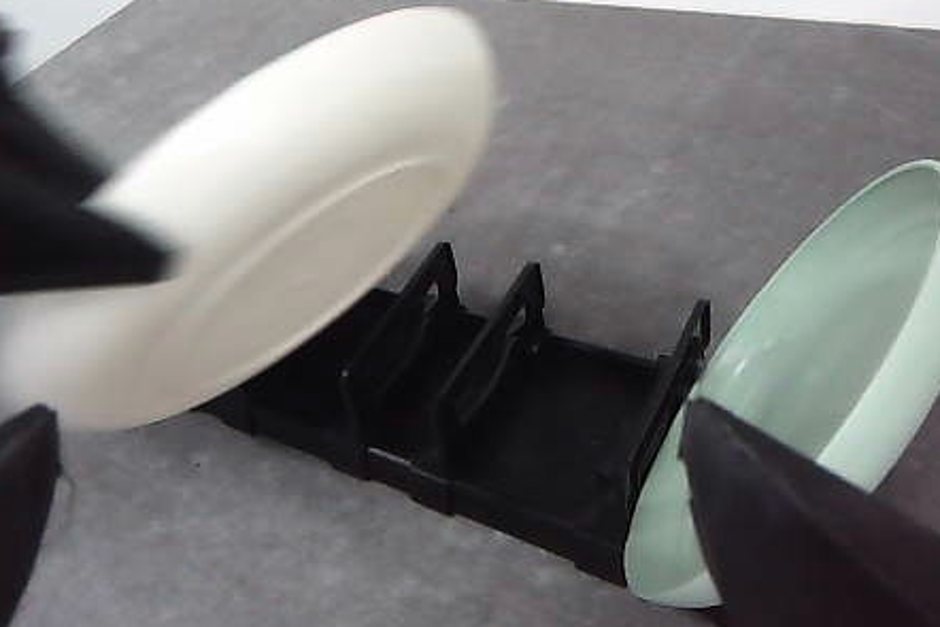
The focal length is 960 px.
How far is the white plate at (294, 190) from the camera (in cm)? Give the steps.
Actual size ≈ 19.6 cm
Edge pixels: (14, 403), (488, 47)
Size in pixels = √((488 - 14)² + (403 - 47)²) = 593 px
Distance from the camera = focal length · actual size / size in pixels = 960 · 19.6 / 593 = 31.7 cm
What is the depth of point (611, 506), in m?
0.432
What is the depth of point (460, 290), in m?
0.601
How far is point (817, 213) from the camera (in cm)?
57.4
